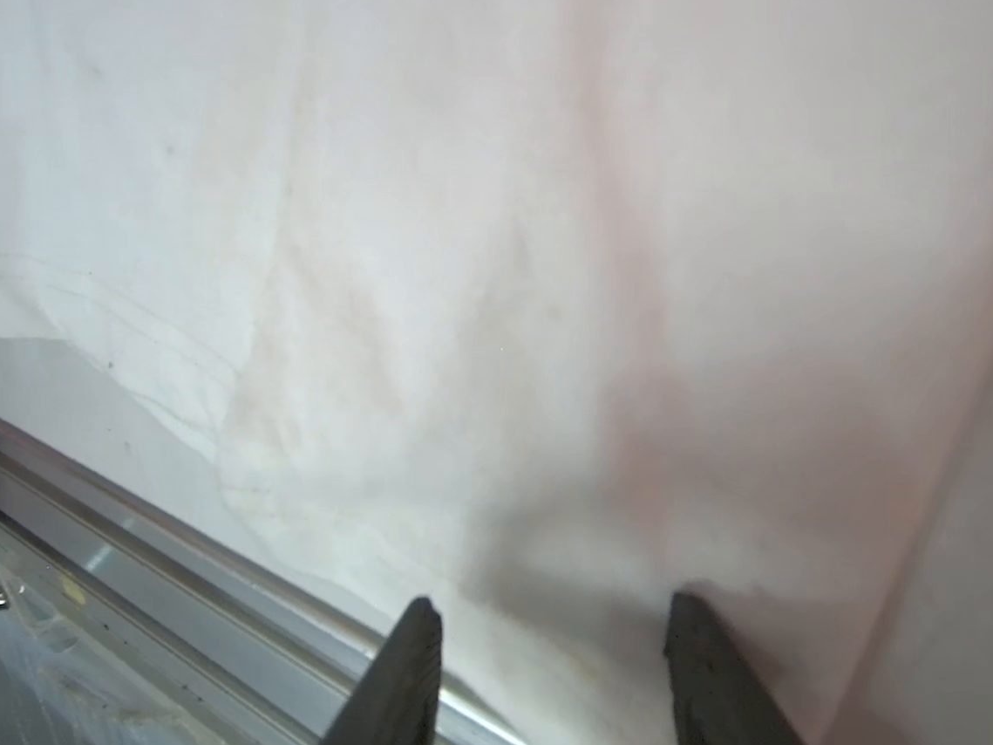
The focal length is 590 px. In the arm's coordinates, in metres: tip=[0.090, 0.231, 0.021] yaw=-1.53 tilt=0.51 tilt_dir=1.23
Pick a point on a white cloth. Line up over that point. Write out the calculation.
White cloth: at (510, 131)
Where the gripper would land: (570, 589)
Error right in the image: about -0.009 m
Error up in the image: about 0.072 m
Image right, in the arm's axes = (cos(yaw), sin(yaw)) = (cos(-1.53), sin(-1.53)) = (0.041, -0.999)
Image up, in the arm's axes = (-sin(yaw), cos(yaw)) = (0.999, 0.041)
Move = error right * image right + error up * image up = -0.009 * (0.041, -0.999) + 0.072 * (0.999, 0.041) = (0.072, 0.012) m
Target = tip + move = (0.090, 0.231) + (0.072, 0.012) = (0.162, 0.243) m
Distance to move = sqrt(0.072^2 + 0.012^2) = 0.073 m
Already lined up (within 0.02 m)? 0.073 >= 0.02, so no
